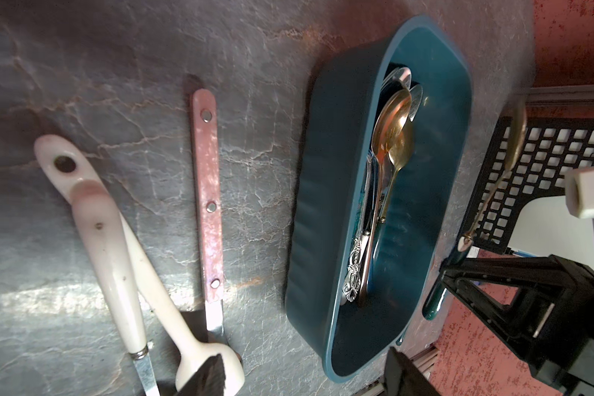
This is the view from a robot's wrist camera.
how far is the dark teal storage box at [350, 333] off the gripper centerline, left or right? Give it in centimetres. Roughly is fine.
Right: 4 cm.
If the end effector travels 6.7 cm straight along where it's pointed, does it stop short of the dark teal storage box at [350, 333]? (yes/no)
Yes.
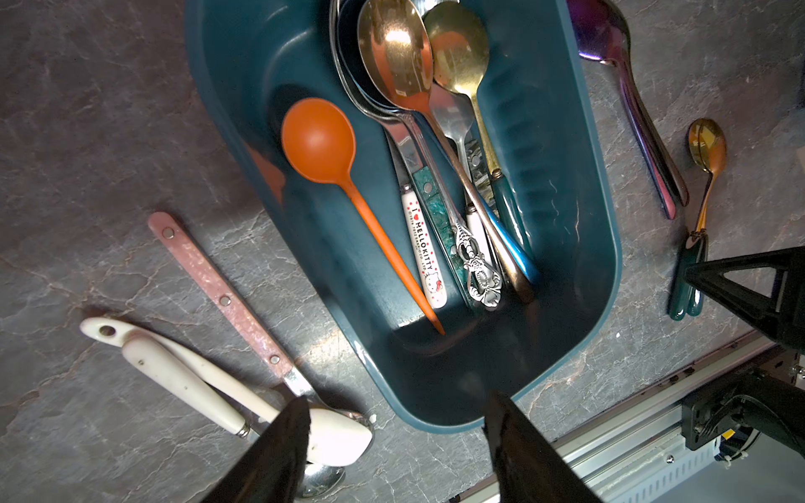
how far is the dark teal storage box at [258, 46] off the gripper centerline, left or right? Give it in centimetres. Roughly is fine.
Left: 7 cm.
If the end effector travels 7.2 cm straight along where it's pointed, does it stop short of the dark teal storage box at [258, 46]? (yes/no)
Yes.
